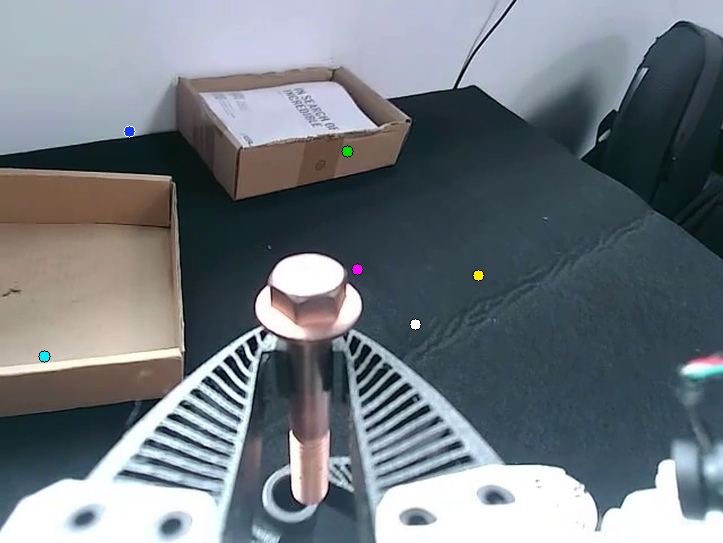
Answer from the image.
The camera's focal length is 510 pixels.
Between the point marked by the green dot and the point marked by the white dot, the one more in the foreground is the point marked by the white dot.
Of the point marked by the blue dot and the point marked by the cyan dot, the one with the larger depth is the point marked by the blue dot.
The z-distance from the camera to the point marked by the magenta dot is 507 millimetres.
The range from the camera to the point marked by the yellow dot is 539 millimetres.
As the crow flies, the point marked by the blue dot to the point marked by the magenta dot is 307 millimetres.
